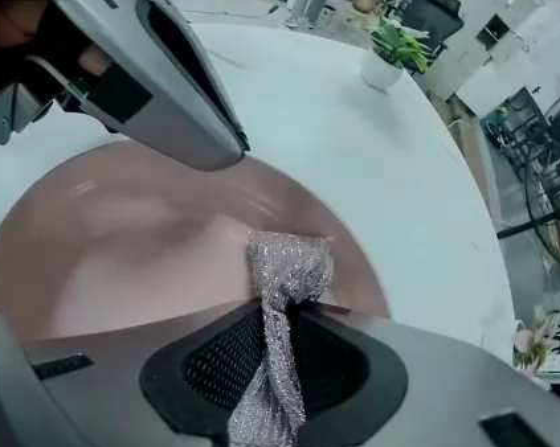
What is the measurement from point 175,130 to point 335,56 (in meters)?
0.302

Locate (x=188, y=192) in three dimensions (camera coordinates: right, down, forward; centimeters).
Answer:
(-5.8, -1.9, 11.8)

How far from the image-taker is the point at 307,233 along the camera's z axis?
0.121 meters

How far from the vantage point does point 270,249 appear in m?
0.123

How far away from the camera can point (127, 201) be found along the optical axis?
0.358 feet

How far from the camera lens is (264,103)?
0.171 meters

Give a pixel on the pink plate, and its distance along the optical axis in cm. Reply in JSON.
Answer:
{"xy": [106, 246], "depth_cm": 10.3}

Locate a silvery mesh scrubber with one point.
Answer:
(285, 271)

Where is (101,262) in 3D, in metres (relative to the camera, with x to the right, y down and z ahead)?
(-0.112, 0.027, 0.101)

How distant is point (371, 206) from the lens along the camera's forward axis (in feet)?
0.543

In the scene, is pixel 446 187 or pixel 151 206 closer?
pixel 151 206

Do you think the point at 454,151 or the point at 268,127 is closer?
the point at 268,127

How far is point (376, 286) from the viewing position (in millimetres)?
109

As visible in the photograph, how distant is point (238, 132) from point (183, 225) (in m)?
0.068

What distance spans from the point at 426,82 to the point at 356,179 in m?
2.961

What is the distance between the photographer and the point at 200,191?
11.8 cm

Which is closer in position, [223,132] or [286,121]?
[223,132]

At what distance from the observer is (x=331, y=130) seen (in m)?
0.181

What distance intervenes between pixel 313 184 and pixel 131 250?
13.8cm
